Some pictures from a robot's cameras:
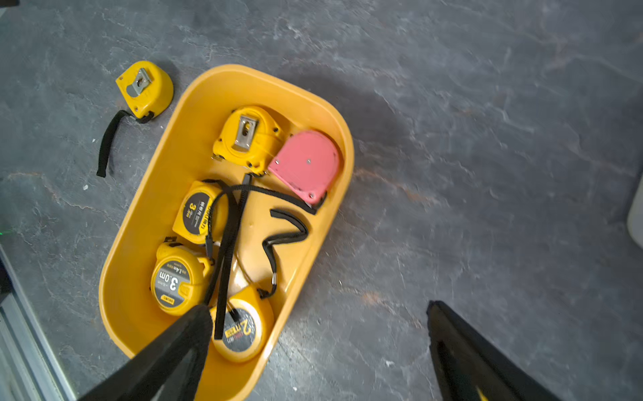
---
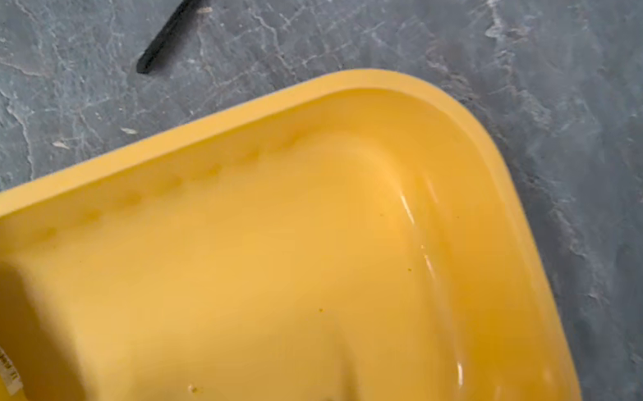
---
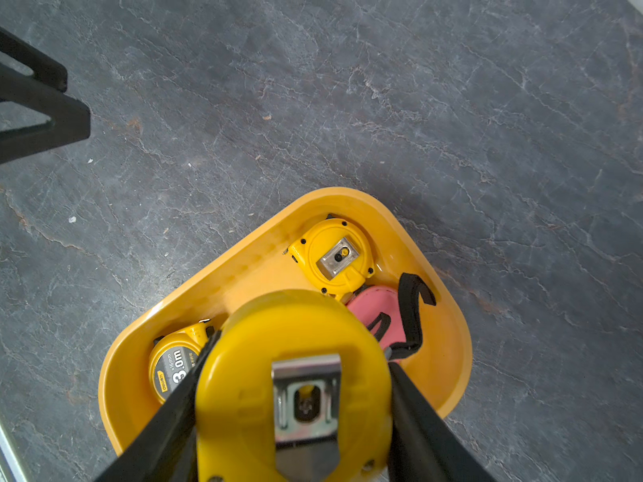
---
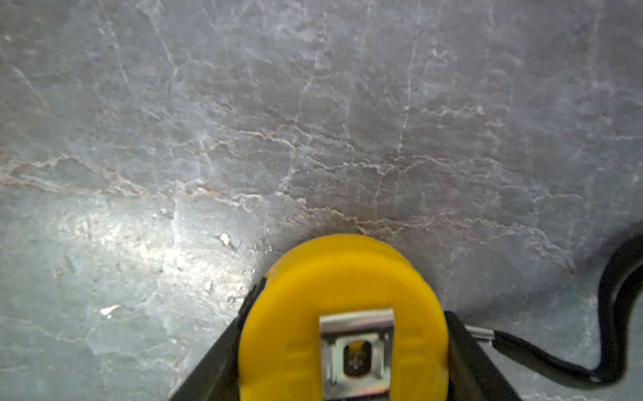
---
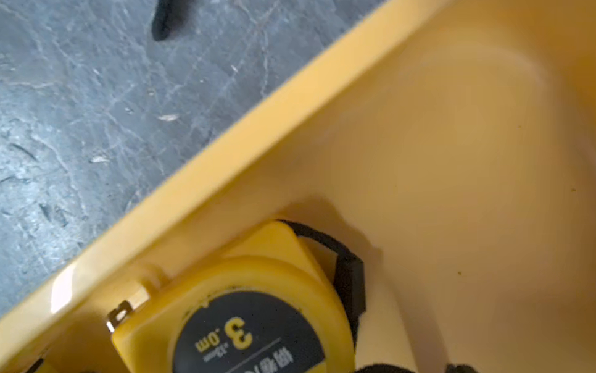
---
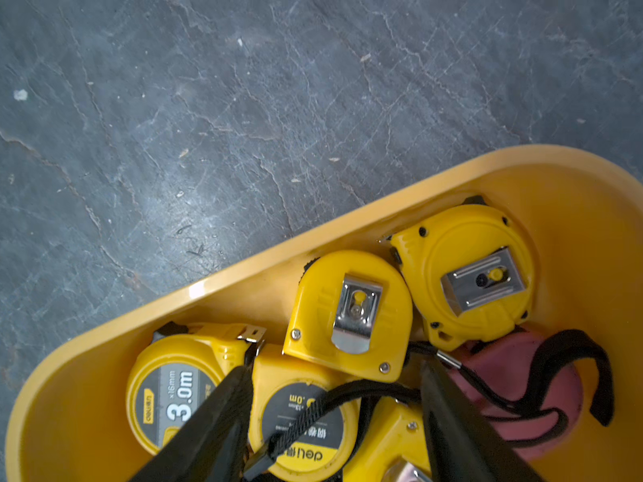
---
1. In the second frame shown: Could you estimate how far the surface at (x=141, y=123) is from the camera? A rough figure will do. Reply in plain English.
22cm from the camera.
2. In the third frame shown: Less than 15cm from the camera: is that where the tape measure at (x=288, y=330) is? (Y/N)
Y.
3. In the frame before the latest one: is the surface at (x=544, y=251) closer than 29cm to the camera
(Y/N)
Y.
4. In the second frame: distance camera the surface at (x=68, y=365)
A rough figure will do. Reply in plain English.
I'd estimate 21cm.
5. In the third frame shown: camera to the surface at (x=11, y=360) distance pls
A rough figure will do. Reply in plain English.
I'd estimate 24cm.
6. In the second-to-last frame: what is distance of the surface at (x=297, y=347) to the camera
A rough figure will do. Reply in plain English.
Somewhere near 10cm.
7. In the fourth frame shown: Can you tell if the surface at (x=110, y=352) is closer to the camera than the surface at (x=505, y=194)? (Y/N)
N.
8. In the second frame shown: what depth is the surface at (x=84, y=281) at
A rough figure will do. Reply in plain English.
Looks like 21cm.
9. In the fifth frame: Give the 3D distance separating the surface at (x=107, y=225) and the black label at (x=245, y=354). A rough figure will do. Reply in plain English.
Around 6cm, point to point.
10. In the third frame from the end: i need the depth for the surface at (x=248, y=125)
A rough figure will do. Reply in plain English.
9cm from the camera.
